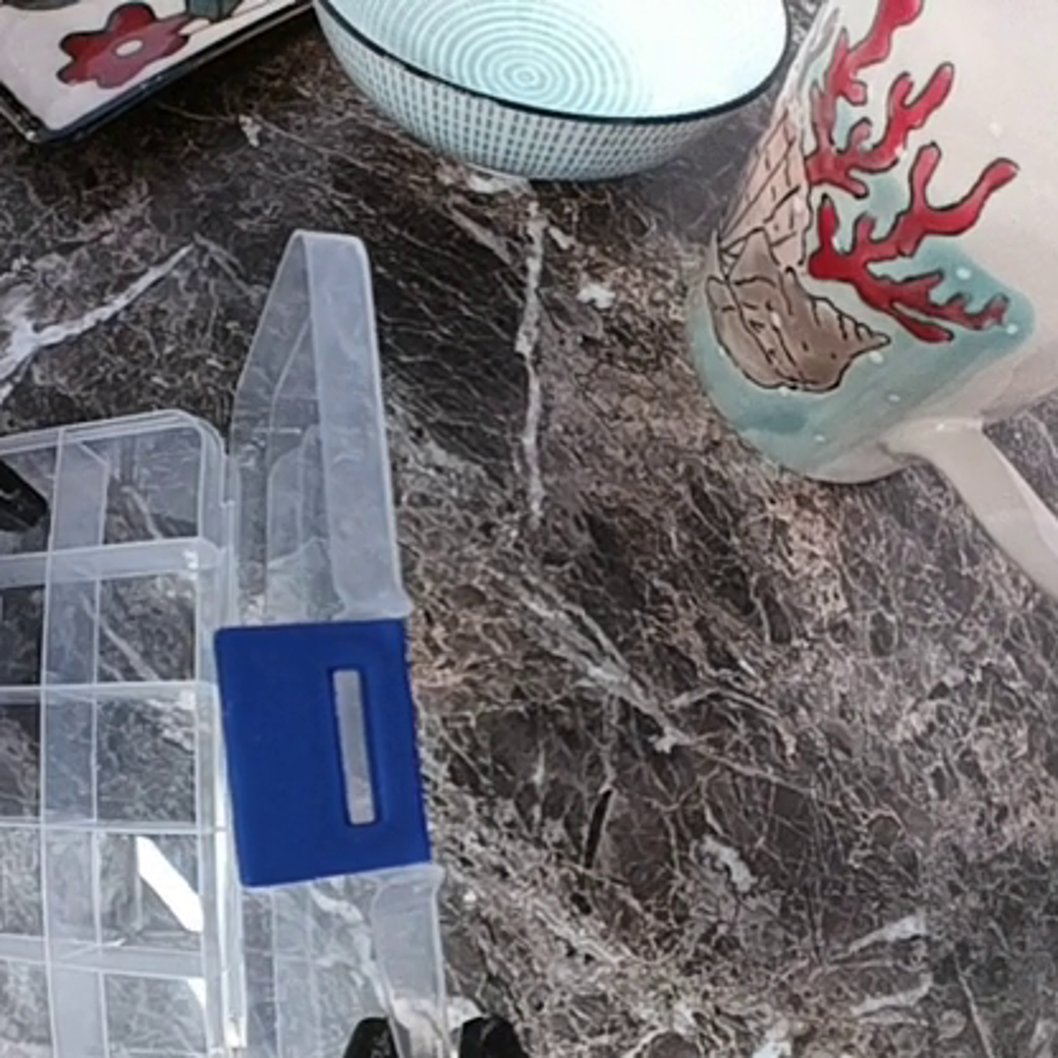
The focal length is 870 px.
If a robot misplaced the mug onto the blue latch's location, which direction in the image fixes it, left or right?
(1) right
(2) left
(1)
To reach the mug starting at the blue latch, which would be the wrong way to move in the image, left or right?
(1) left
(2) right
(1)
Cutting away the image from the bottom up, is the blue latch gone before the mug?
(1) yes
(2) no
(1)
